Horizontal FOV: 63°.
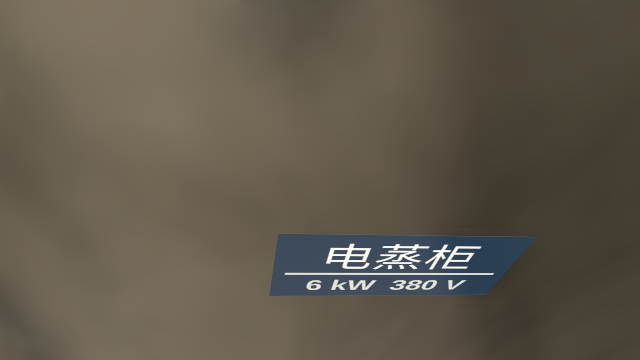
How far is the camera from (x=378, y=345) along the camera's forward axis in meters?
0.339

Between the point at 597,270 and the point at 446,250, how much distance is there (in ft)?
0.309

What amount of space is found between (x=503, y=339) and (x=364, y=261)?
0.520 ft

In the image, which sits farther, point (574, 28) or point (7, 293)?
point (7, 293)

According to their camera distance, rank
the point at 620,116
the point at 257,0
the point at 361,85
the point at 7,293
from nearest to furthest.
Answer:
the point at 257,0 → the point at 361,85 → the point at 620,116 → the point at 7,293

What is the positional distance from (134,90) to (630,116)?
0.545 ft

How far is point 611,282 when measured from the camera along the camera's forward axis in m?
0.289

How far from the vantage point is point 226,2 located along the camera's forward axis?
0.134 m

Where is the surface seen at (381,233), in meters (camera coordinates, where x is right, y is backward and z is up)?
(0.027, -0.230, -0.024)

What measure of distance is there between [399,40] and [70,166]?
0.119 metres

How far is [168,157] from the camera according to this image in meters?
0.180

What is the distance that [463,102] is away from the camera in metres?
0.169

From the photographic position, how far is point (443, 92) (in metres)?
0.165

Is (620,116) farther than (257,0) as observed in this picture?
Yes

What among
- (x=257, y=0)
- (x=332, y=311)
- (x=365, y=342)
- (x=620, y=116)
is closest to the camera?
(x=257, y=0)

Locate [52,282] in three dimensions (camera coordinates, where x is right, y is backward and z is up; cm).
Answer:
(-12.5, -24.2, -4.8)

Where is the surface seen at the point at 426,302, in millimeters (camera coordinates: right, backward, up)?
(60, -291, -69)

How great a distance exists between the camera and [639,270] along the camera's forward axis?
10.99 inches

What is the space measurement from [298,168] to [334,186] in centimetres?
1.8

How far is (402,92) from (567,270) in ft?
0.552

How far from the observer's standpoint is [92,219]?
20.5 centimetres

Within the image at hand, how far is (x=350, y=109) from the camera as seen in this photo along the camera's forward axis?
168 millimetres

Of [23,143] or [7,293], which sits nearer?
[23,143]
